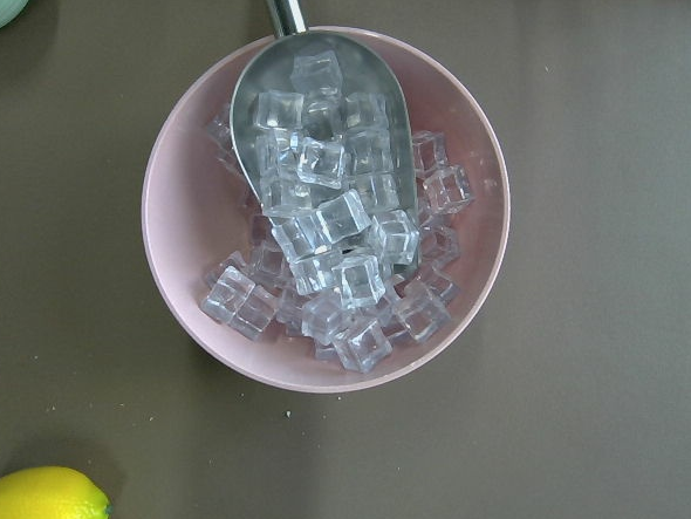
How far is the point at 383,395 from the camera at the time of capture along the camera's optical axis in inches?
14.72

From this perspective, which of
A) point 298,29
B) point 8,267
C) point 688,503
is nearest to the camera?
point 298,29

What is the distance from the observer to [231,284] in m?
0.317

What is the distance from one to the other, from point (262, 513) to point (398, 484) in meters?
0.096

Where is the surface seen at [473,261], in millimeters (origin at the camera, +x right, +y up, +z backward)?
(74, -1, -314)

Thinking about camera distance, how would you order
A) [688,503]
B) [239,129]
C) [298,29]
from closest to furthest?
1. [298,29]
2. [239,129]
3. [688,503]

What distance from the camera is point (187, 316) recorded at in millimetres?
298

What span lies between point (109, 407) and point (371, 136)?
0.267 metres

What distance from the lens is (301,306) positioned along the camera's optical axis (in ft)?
1.049

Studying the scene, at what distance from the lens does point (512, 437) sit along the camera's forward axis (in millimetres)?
367

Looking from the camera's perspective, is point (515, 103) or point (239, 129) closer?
point (239, 129)

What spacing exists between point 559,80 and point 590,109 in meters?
0.030

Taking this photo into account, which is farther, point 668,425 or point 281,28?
point 668,425

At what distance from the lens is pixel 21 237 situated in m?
0.400

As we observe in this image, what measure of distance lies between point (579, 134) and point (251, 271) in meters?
0.246

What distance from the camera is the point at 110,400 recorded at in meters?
0.386

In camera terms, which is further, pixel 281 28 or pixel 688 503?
pixel 688 503

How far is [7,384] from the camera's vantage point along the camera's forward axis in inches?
15.40

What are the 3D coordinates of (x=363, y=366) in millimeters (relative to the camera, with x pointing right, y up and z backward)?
(10, -59, -300)

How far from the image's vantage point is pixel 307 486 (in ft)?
1.220

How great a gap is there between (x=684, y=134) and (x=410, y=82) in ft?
0.678

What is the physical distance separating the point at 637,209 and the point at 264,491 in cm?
32.3

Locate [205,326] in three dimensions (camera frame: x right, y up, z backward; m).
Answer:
(-0.079, -0.038, -0.306)
